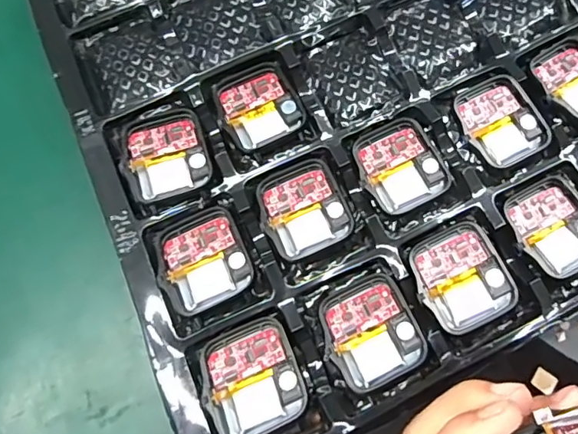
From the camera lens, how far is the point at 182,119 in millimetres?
253

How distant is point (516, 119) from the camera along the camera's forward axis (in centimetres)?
23.2

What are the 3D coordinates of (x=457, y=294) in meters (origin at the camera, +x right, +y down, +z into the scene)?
(0.074, 0.033, 0.222)

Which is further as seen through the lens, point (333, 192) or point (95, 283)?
point (95, 283)

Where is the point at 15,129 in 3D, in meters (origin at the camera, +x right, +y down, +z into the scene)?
(-0.144, -0.049, 0.292)

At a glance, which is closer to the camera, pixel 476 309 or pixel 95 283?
pixel 476 309

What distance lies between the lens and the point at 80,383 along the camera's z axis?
0.259m

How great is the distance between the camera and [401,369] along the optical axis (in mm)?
216

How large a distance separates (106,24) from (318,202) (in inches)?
5.95

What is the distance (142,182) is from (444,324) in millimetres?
149

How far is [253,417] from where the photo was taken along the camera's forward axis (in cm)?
21.9

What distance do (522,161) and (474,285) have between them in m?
0.063

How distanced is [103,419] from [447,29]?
24.6 cm

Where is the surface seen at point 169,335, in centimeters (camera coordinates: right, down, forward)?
(-4.8, 4.8, 23.2)

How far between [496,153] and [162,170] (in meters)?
0.157

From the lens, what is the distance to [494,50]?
24.2cm

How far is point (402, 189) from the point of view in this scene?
9.27 inches

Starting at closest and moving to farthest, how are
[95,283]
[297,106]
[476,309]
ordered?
[476,309] < [297,106] < [95,283]

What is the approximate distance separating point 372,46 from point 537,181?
0.107m

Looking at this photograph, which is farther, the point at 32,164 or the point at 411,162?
the point at 32,164

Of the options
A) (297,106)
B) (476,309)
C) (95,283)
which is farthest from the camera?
(95,283)

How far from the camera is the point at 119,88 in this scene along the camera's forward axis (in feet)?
0.866

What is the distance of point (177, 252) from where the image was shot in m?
0.242
